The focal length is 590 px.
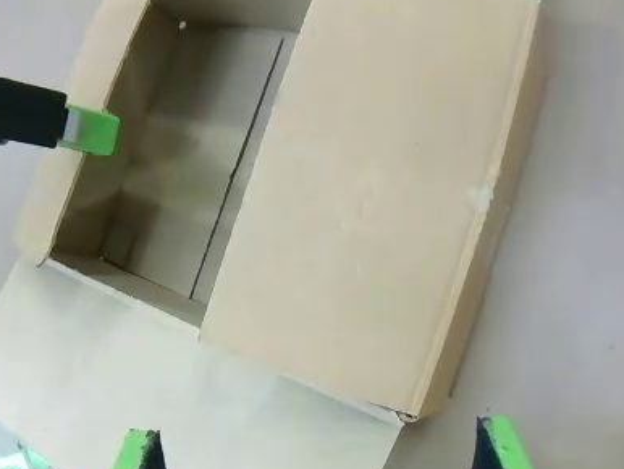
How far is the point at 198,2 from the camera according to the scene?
48.2 centimetres

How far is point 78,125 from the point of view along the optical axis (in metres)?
0.28

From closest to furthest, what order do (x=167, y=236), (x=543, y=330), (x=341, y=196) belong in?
(x=341, y=196), (x=543, y=330), (x=167, y=236)

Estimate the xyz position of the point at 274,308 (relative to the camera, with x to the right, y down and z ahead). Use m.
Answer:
(-0.019, 0.038, 0.299)

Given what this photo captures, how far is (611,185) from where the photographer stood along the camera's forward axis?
0.36 m

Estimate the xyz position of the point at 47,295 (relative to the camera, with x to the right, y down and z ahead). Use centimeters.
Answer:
(-20.4, 4.5, 42.1)

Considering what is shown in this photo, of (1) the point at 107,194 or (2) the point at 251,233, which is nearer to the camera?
(2) the point at 251,233

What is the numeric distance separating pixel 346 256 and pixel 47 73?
1.672 ft

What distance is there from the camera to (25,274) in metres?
0.44

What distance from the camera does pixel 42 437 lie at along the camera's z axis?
1.187ft

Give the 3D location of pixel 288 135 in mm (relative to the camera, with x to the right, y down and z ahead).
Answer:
(-12, -52, 306)

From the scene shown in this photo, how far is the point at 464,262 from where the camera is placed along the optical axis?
0.29 metres

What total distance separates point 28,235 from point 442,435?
1.066 feet

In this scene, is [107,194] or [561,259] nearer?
[561,259]

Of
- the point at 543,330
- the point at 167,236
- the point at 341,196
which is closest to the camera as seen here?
the point at 341,196

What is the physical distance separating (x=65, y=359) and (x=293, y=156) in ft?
0.74

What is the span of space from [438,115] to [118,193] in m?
0.35

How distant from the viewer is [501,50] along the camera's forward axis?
0.987ft

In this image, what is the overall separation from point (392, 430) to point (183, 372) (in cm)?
13.6

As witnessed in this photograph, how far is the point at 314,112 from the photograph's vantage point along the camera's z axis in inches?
12.04

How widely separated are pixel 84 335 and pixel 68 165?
120 mm

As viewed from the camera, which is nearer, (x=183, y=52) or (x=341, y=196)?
(x=341, y=196)

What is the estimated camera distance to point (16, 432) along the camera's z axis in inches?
14.59
